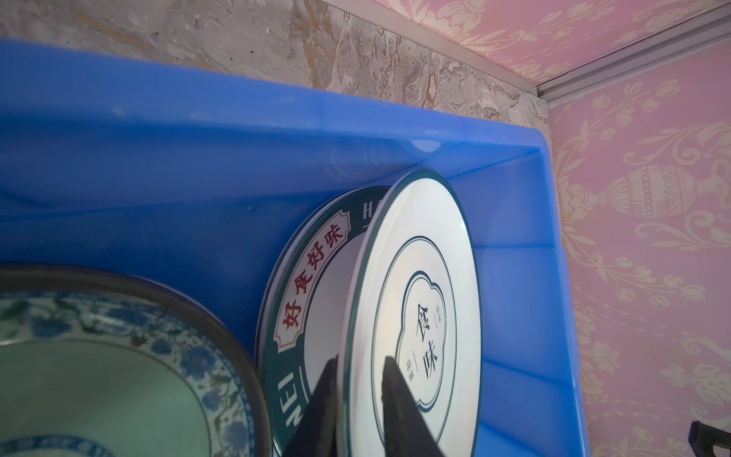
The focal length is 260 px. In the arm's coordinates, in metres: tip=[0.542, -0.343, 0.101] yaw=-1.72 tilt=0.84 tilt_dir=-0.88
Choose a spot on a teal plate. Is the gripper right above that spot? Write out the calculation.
Teal plate: pixel (98, 375)
Where the gripper would land: (360, 372)
Offset right in the picture ~ -0.075 m
Offset up in the picture ~ 0.003 m
Picture right, in the arm's axes = (cos(yaw), sin(yaw)) = (cos(-1.72), sin(-1.72)) = (-0.149, -0.989)
Picture up, in the arm's axes = (-sin(yaw), cos(yaw)) = (0.989, -0.149)
Move = offset right * picture right + offset up * picture up = -0.075 * (-0.149, -0.989) + 0.003 * (0.989, -0.149) = (0.014, 0.074) m
Target = tip + move = (0.542, -0.343) + (0.014, 0.074) = (0.556, -0.269) m
Distance to move = sqrt(0.014**2 + 0.074**2) = 0.075 m
Lined up (within 0.02 m)? 0.075 >= 0.02, so no
